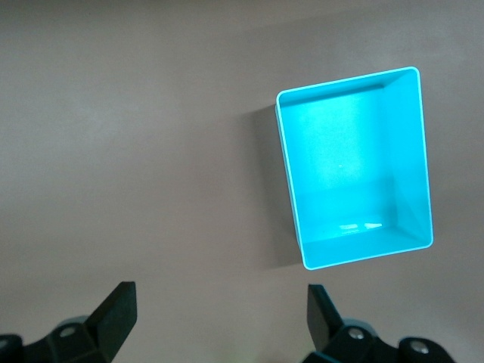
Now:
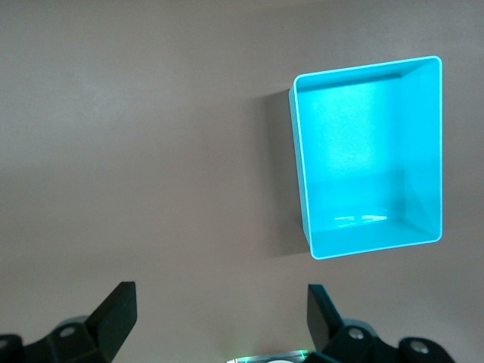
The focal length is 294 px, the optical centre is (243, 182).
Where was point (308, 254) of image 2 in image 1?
[302, 265]
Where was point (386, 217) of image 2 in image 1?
[379, 224]
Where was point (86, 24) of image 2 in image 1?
[79, 53]
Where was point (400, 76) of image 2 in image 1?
[383, 86]
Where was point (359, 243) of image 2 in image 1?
[351, 252]
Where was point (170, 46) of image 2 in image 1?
[159, 69]
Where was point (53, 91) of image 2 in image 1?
[49, 117]
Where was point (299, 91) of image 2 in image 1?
[283, 106]
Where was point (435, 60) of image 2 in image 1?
[413, 70]
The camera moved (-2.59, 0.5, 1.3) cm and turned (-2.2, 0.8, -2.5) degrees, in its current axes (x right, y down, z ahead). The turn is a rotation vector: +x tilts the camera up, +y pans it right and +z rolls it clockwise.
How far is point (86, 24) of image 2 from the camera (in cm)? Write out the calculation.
Match in image 1: (79, 53)
Lens distortion: small
Corrected for the turn = (79, 53) rotated by (2.2, -0.8, 2.5) degrees = (77, 31)
Parallax in x = 77 - 86 = -9 px, too small to triangulate
Depth ≈ 53.1 cm
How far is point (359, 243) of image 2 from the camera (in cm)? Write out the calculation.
Match in image 1: (351, 252)
Lens distortion: small
Corrected for the turn = (351, 252) rotated by (2.2, -0.8, 2.5) degrees = (343, 244)
Parallax in x = 343 - 359 = -16 px
Pixels from centre = 343 - 243 = 100 px
Depth = (focal length · move right - pixels from centre · move ahead) / parallax = (294 · (-2.59) - 100 · 1.3) / (-16) = (-761.46 - 130) / (-16) = -891.46 / (-16) = 55.7 cm
